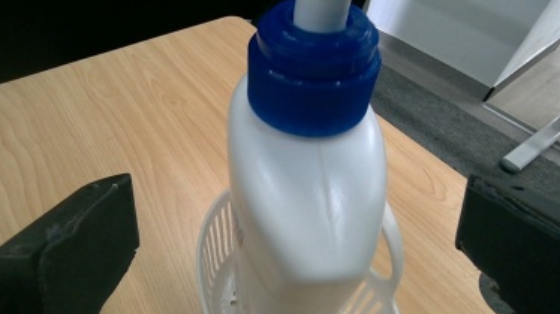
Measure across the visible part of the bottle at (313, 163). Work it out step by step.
True size ≈ 4.8 cm
Edges: (229, 168), (386, 159)
Size in the image = √((386 − 229)² + (168 − 159)²) = 157 px
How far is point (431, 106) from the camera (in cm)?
139.2
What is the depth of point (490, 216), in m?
0.08
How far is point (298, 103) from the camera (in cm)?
8.4
